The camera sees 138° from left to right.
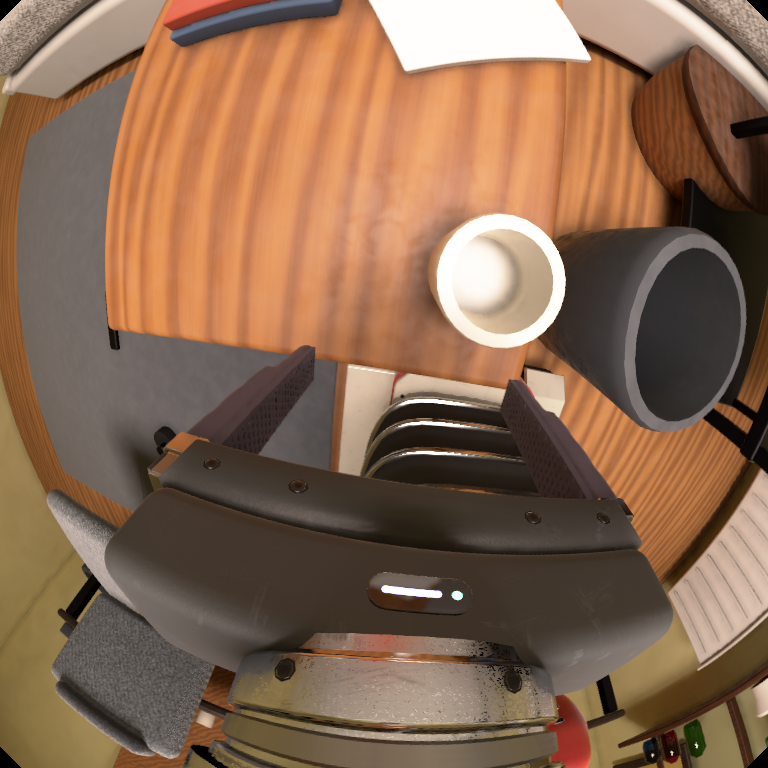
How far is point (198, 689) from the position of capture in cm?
49.3

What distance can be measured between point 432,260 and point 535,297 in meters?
0.09

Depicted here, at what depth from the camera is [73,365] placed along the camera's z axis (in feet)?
3.02

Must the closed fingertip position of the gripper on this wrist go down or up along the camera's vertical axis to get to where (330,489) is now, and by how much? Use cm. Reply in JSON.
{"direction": "down", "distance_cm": 2.8}

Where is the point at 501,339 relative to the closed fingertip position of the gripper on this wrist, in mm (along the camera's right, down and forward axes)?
(67, -29, 11)

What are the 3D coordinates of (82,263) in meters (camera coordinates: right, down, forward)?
(-1.123, -0.449, 0.744)

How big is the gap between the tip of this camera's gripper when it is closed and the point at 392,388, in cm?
41.5

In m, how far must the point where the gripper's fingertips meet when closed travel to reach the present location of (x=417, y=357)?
0.12

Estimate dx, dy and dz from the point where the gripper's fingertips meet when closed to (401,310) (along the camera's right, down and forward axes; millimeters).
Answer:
(0, -70, 104)

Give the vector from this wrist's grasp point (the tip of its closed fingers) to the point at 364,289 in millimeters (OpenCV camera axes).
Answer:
(-37, -91, 99)

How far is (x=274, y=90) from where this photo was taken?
0.733ft

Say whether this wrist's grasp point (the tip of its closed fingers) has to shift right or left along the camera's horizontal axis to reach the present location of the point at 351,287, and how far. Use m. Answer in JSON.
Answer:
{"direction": "left", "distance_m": 0.050}

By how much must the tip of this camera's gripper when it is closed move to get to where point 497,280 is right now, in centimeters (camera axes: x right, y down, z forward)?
(9.1, -9.6, 7.3)

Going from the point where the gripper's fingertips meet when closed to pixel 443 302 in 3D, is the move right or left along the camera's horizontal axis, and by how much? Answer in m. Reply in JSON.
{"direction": "right", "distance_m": 0.024}

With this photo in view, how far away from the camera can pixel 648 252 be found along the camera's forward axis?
295 mm

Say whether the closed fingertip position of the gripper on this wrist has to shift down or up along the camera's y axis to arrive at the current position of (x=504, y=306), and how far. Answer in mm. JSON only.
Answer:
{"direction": "up", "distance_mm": 71}

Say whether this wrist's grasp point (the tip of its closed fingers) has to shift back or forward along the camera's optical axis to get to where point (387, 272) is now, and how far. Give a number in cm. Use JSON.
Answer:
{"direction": "forward", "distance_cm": 9.0}

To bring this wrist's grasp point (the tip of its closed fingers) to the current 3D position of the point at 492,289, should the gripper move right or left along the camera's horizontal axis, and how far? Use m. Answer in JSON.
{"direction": "right", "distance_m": 0.087}

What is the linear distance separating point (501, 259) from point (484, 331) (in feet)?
0.35

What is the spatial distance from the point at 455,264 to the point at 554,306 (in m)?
0.11
